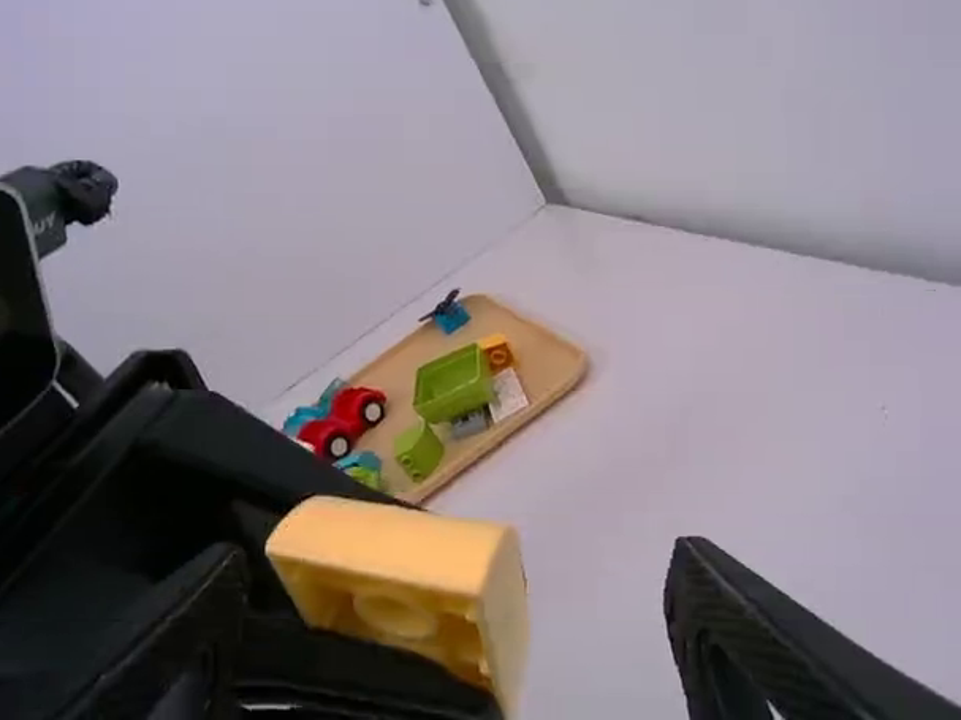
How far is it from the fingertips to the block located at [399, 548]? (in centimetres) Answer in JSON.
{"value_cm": 1.4}
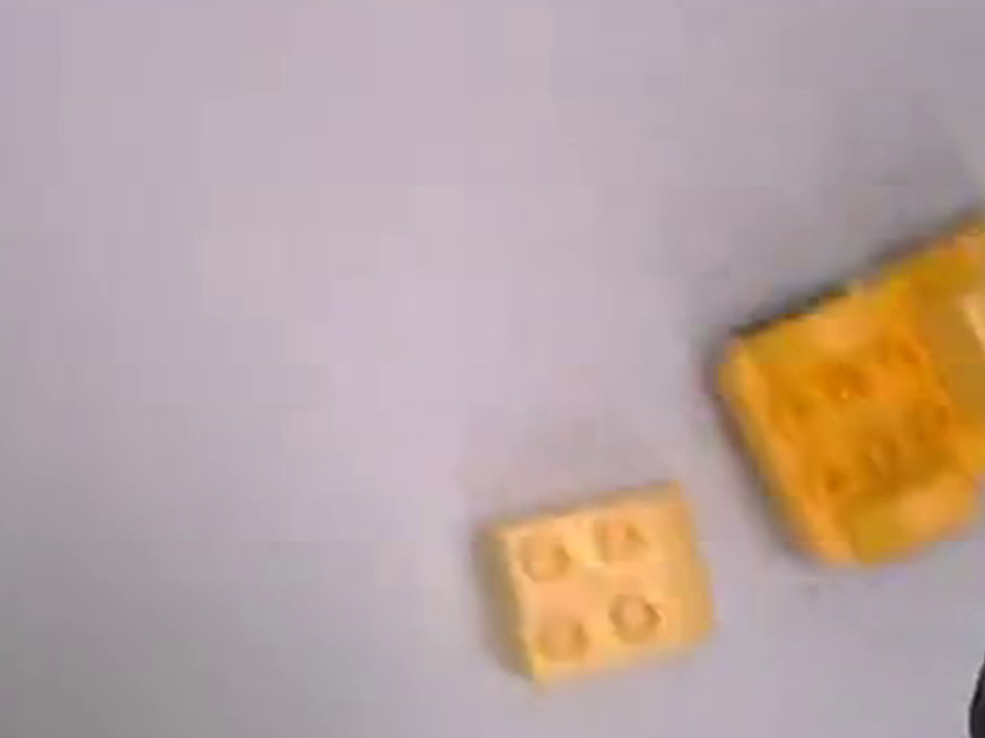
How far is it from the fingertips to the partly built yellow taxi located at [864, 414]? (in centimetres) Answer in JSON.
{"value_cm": 17.4}
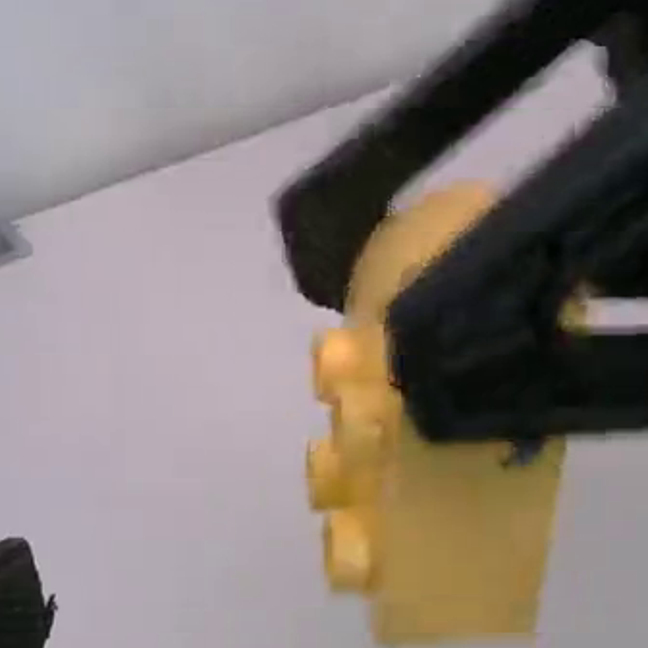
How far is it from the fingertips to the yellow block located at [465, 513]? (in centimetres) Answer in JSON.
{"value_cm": 1.3}
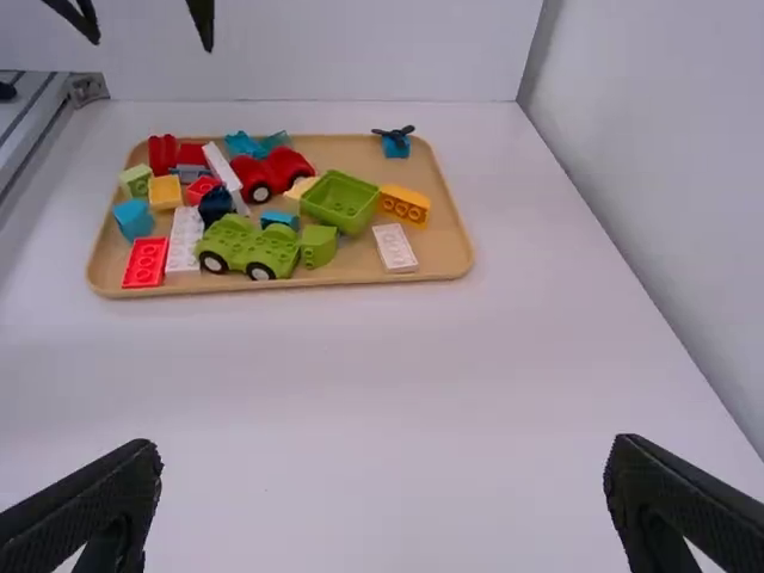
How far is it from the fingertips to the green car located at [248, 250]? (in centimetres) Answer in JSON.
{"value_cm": 38.6}
